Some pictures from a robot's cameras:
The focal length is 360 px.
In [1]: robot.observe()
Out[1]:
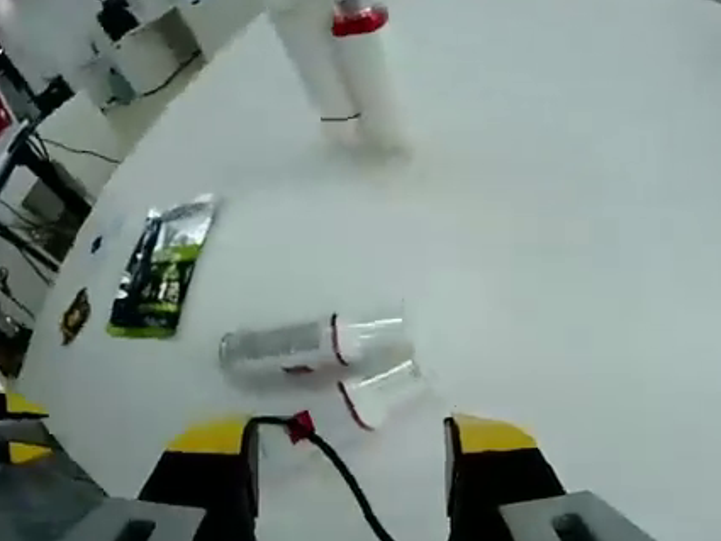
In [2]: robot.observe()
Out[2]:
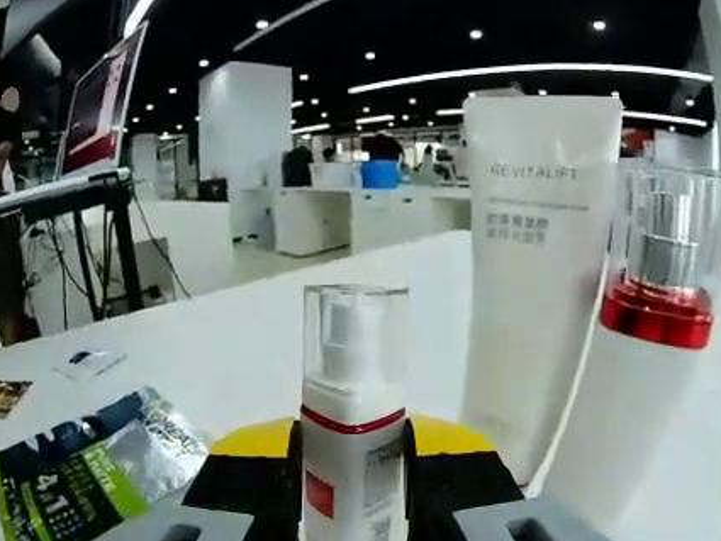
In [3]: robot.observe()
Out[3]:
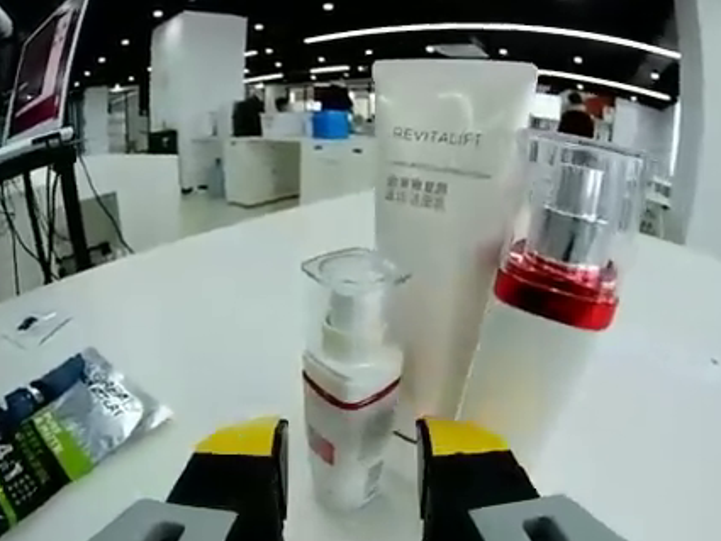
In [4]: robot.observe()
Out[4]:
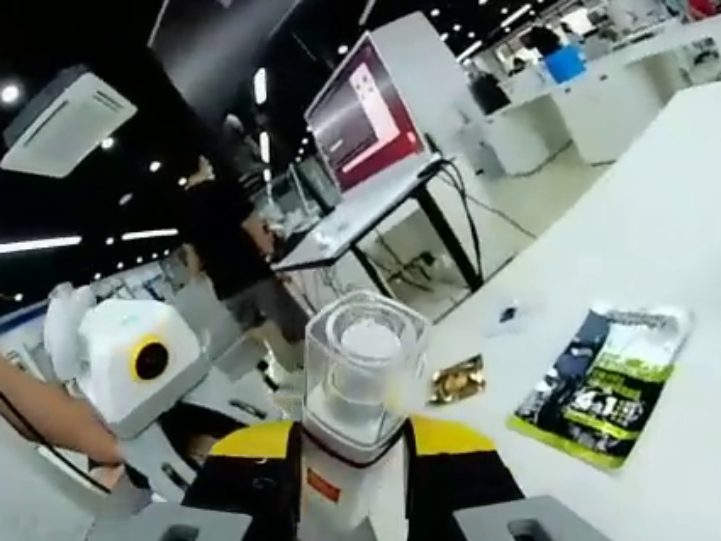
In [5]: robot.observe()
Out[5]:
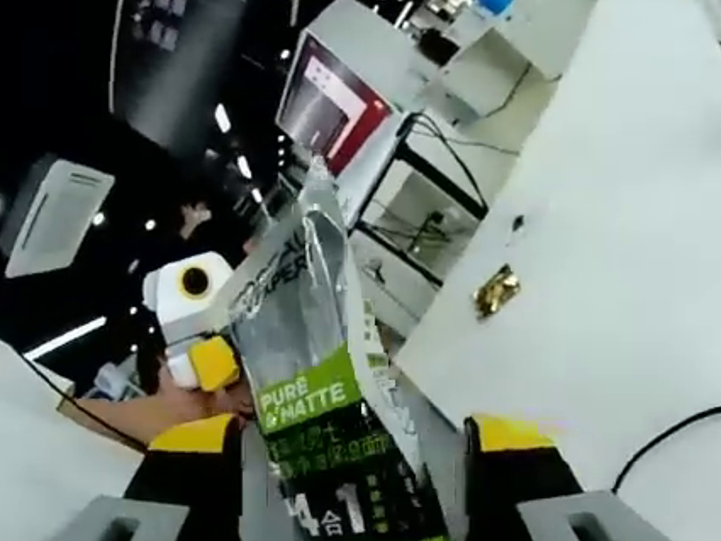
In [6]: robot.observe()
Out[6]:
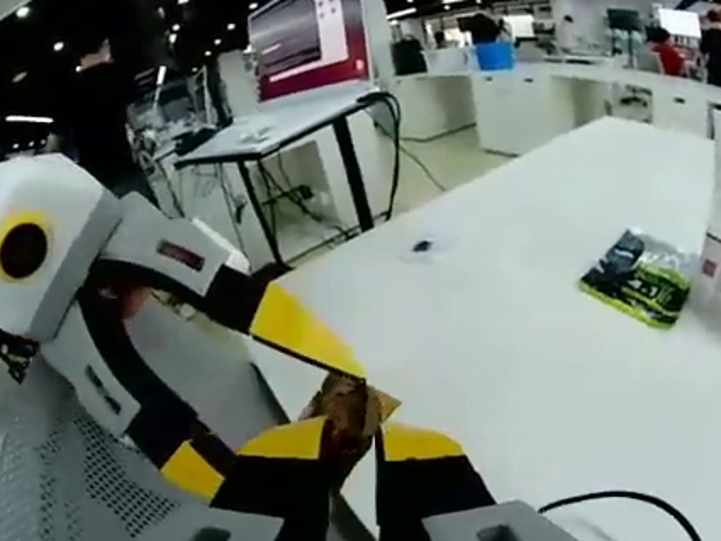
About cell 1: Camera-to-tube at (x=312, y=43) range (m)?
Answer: around 0.232 m
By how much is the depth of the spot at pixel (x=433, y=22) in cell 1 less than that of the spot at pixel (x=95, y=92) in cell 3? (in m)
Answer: 3.286 m
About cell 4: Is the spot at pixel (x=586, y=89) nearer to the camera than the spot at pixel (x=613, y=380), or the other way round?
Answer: the spot at pixel (x=613, y=380)
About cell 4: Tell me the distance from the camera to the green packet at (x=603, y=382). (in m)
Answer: around 0.226 m
